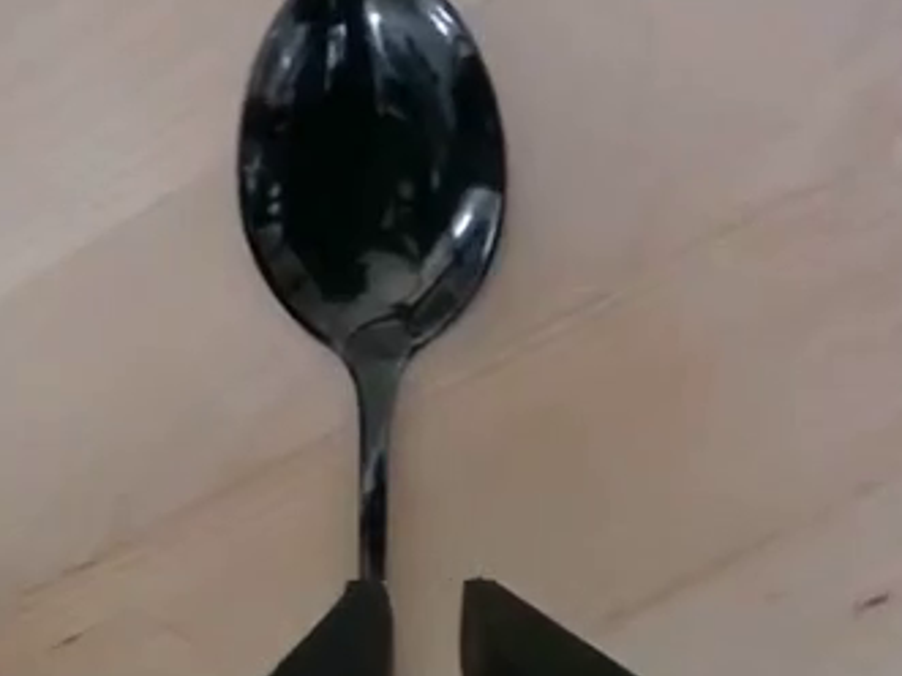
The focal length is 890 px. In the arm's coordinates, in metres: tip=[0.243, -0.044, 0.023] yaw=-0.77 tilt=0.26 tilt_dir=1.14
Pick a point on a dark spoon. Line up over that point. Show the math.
Dark spoon: pixel (371, 129)
Spot straight below the gripper: (411, 567)
Error right in the picture ≈ -0.006 m
Error up in the picture ≈ 0.067 m
Picture right, in the arm's axes = (cos(yaw), sin(yaw)) = (cos(-0.77), sin(-0.77)) = (0.718, -0.696)
Picture up, in the arm's axes = (-sin(yaw), cos(yaw)) = (0.696, 0.718)
Move = error right × picture right + error up × picture up = -0.006 × (0.718, -0.696) + 0.067 × (0.696, 0.718) = (0.042, 0.052) m
New position = tip + move = (0.243, -0.044) + (0.042, 0.052) = (0.285, 0.008) m
Distance to move = √(0.042² + 0.052²) = 0.067 m
Lined up already (within 0.02 m)? 0.067 ≥ 0.02, so no
